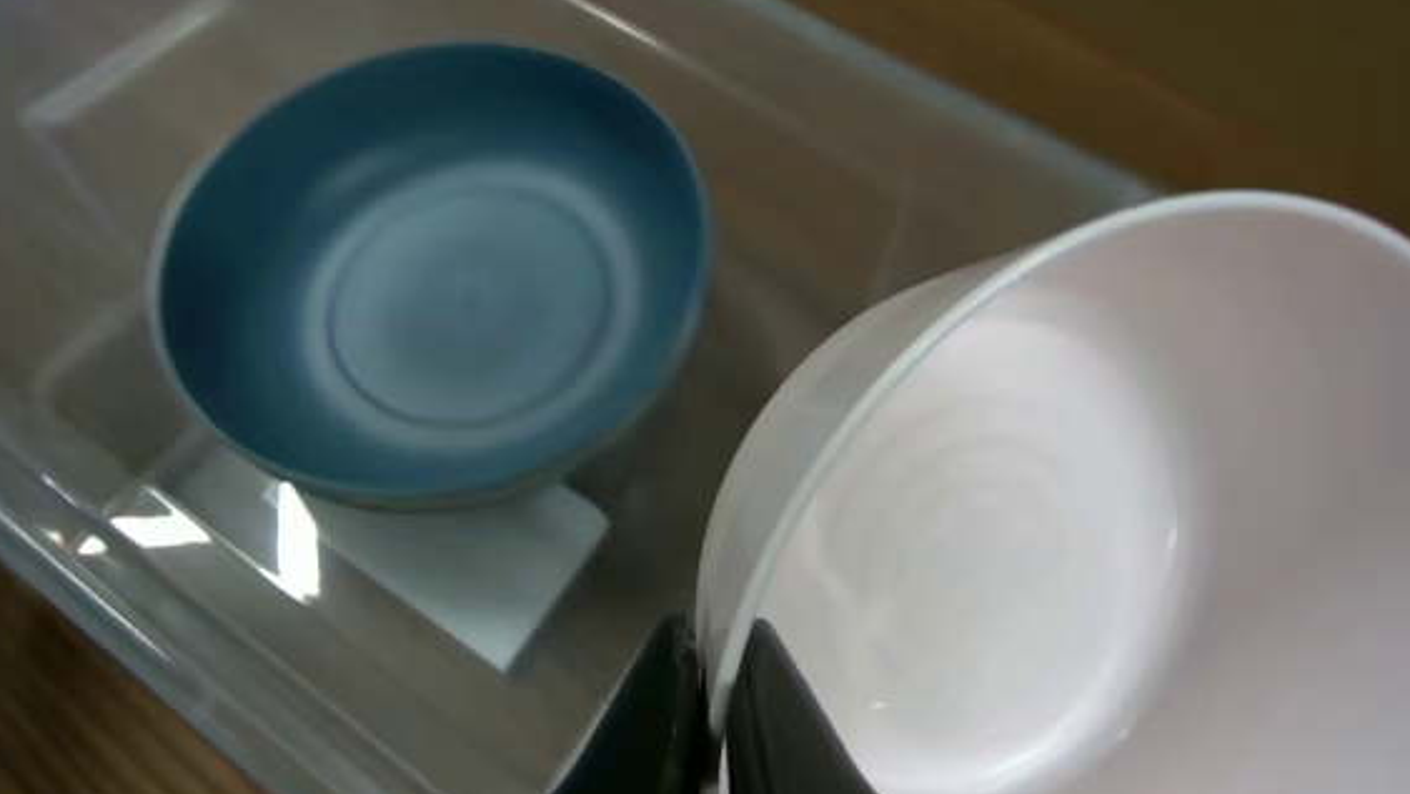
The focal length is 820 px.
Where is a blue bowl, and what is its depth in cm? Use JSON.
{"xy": [432, 259], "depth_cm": 35.1}
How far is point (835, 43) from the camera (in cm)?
47.2
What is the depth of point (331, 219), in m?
0.345
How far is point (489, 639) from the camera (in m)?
0.306
